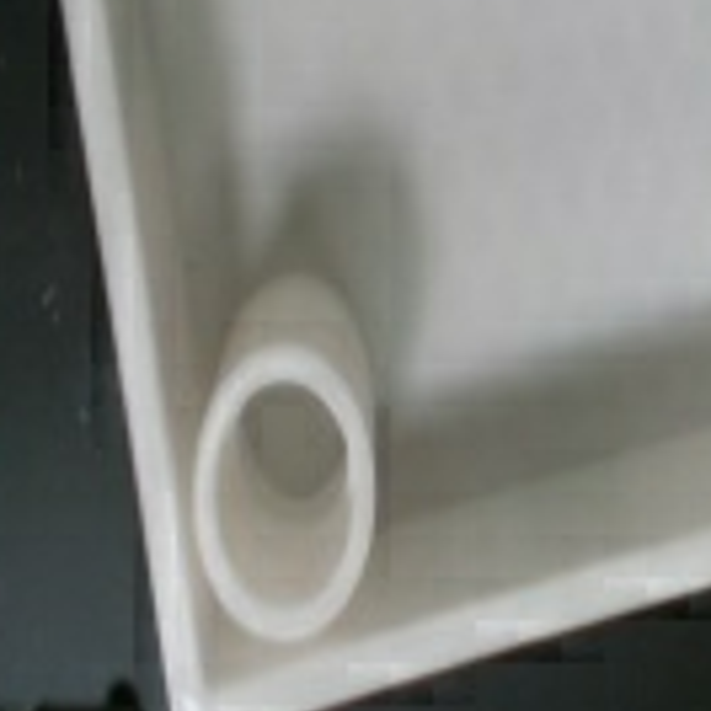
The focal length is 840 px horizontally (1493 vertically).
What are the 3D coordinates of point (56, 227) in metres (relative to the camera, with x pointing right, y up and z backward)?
(-0.059, 0.014, -0.175)

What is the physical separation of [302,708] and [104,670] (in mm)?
56

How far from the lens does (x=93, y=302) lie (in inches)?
7.00

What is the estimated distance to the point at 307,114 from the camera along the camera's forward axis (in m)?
0.168

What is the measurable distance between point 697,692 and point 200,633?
0.115 metres

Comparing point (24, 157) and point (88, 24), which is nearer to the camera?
point (88, 24)

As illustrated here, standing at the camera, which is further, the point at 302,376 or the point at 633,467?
the point at 633,467

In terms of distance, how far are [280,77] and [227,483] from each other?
4.5cm

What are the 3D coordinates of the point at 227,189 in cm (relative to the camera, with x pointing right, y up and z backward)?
(-2.5, 1.9, -17.1)

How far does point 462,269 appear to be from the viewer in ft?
0.567

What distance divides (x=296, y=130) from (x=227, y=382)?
0.034 metres

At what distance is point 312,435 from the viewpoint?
0.179 m

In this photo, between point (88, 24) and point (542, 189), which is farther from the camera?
point (542, 189)

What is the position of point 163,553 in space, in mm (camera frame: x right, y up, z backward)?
(-33, -19, -153)

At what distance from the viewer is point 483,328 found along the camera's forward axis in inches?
6.89

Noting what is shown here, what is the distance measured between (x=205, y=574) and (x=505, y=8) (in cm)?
8.4

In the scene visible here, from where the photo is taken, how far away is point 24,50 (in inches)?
6.66

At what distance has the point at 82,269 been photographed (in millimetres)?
177

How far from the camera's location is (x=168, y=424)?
0.496 feet

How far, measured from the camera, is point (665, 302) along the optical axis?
0.173m

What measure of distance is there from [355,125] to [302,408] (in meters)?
0.035
